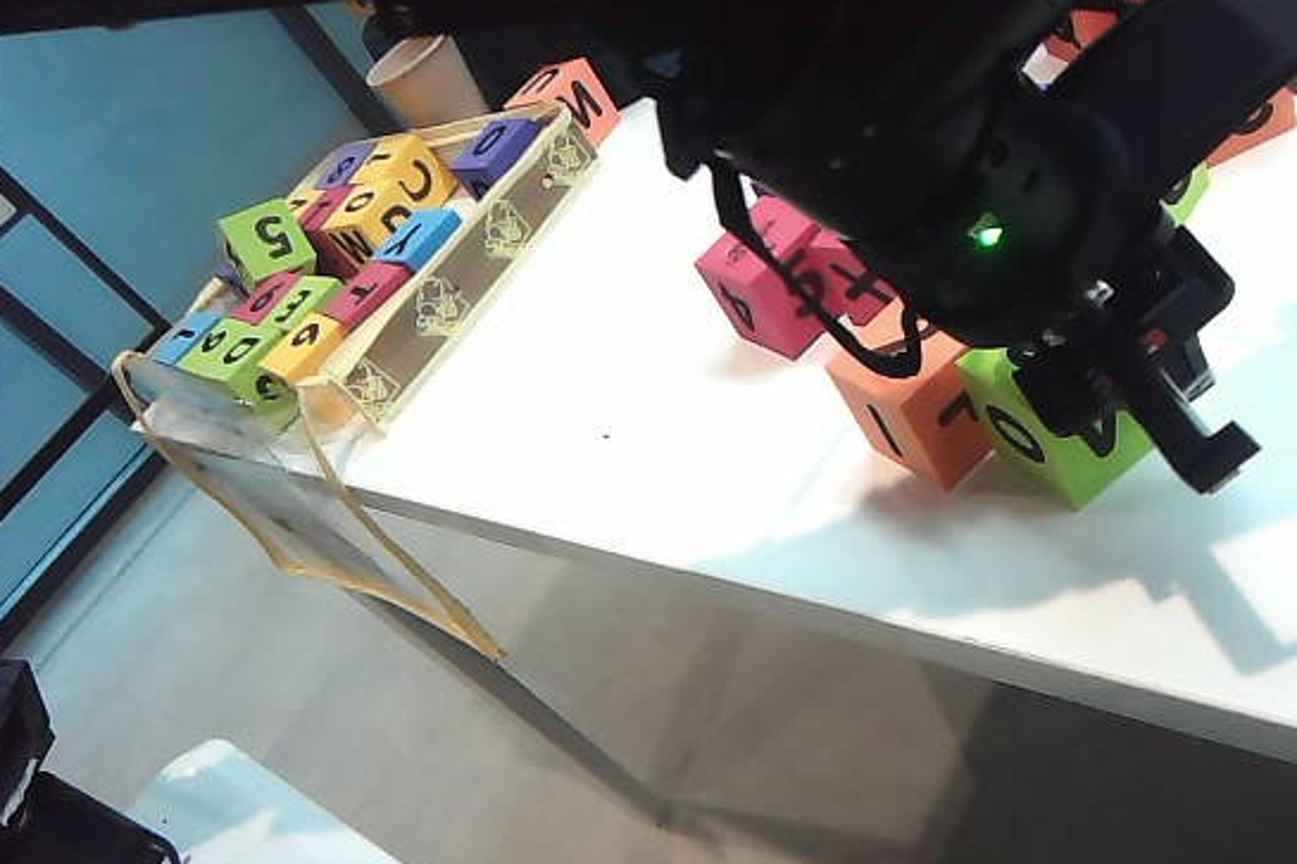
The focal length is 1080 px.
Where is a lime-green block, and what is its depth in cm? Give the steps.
Location: (265, 241)
Edges: (231, 259), (301, 230)
Size in the image = √((301 - 231)² + (259 - 230)²) = 76 px
True size ≈ 5.5 cm
Depth = focal length × true size / size in the image = 1080 × 5.5 / 76 = 78.2 cm
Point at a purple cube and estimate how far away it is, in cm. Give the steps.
Location: (484, 163)
Edges: (463, 182), (526, 119)
Size in the image = √((526 - 463)² + (182 - 119)²) = 89 px
True size ≈ 6.1 cm
Depth = focal length × true size / size in the image = 1080 × 6.1 / 89 = 74.0 cm
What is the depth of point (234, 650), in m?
2.066
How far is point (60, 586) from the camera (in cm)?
247.0
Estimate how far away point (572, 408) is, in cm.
59.5
